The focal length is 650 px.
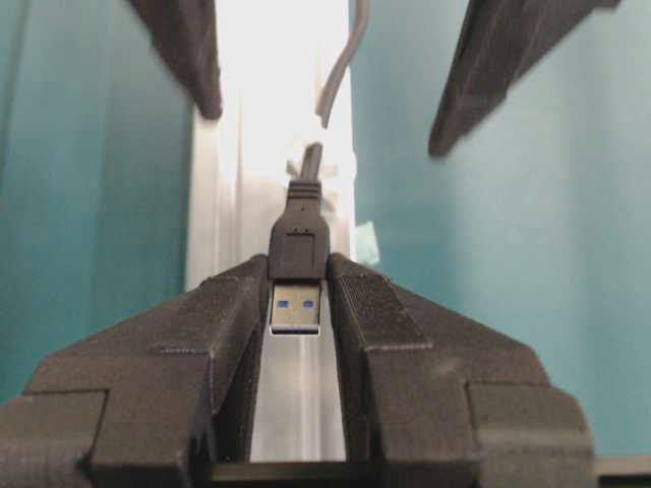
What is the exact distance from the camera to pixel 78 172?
273mm

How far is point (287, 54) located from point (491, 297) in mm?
131

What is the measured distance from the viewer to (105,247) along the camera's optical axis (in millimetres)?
262

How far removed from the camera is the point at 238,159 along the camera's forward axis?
259 mm

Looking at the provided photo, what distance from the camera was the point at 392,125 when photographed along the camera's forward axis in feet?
0.900

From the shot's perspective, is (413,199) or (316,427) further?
(413,199)

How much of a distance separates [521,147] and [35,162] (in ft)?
0.674

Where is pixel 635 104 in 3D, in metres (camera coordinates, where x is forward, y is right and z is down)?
(0.274, 0.137, -0.058)

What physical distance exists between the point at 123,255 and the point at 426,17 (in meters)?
0.168

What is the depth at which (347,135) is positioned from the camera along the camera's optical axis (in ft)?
0.865

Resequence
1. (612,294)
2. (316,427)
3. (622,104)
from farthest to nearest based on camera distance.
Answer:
(622,104) > (612,294) > (316,427)

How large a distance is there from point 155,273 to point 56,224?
4.8cm

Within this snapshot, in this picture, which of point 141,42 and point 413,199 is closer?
point 413,199

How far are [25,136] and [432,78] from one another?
7.00 inches

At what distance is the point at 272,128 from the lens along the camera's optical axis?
0.263 metres

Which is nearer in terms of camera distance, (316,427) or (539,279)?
(316,427)

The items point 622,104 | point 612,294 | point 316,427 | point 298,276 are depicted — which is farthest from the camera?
point 622,104

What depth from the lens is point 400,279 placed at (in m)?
0.254

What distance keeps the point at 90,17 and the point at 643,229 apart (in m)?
0.257

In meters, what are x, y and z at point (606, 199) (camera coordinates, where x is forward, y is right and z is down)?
(0.261, 0.119, -0.016)

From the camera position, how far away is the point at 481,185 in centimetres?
26.5

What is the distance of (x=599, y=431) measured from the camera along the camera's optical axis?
23.3cm

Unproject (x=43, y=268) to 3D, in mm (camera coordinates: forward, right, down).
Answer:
(260, -108, 12)
